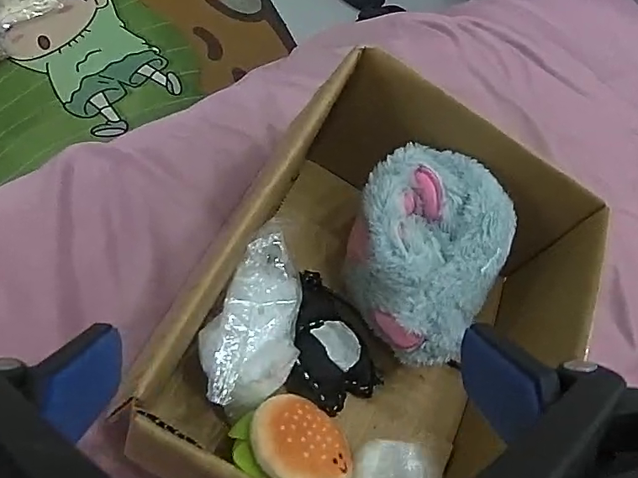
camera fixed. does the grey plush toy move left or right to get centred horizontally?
Left.
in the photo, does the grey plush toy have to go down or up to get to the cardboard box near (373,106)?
Up.
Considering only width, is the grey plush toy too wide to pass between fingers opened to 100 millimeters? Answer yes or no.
No.
